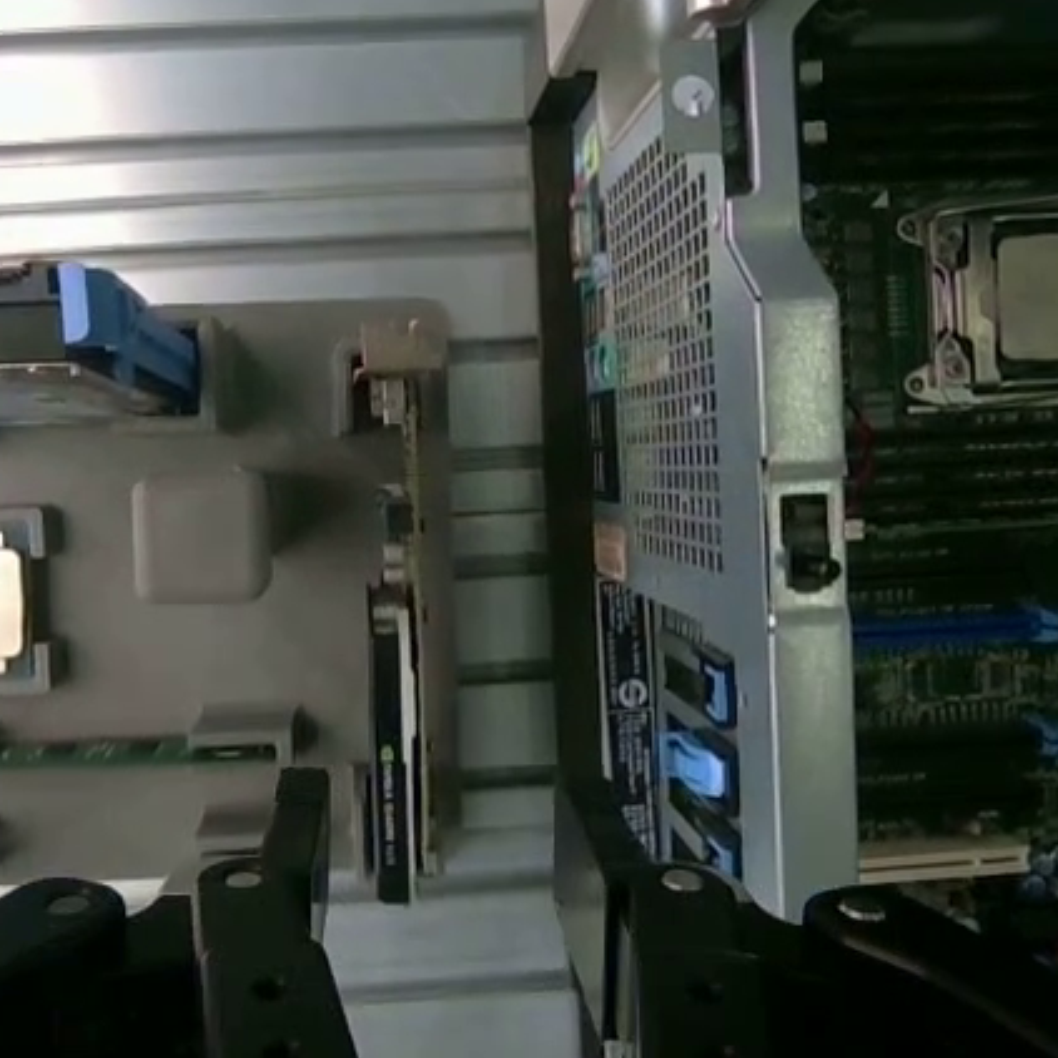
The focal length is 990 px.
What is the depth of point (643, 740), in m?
0.353
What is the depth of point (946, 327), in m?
0.346
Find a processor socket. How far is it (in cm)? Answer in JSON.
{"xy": [1046, 294], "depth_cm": 34.4}
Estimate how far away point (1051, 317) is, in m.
0.344
